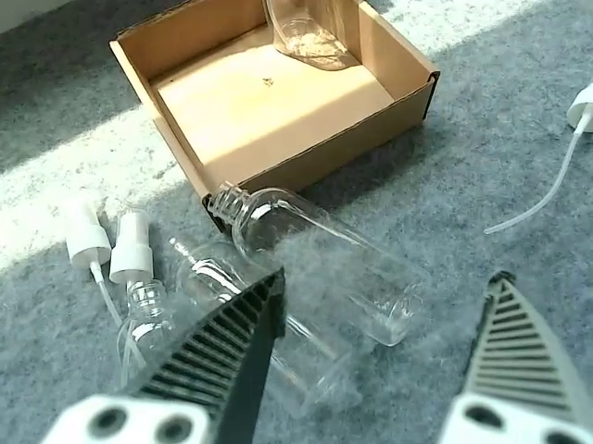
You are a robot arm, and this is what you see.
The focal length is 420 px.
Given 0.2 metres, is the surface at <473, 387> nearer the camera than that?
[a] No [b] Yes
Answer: b
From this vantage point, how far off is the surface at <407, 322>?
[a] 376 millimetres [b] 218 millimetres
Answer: b
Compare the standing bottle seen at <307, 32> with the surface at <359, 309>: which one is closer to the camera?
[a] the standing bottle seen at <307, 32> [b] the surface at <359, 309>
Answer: b
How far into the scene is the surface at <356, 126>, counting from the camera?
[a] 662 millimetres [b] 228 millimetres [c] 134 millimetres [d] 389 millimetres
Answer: b
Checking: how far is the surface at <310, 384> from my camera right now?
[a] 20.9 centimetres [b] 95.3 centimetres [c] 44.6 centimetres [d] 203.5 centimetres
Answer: a
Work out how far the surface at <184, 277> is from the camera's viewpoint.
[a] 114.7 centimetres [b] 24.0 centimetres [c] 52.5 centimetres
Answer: b
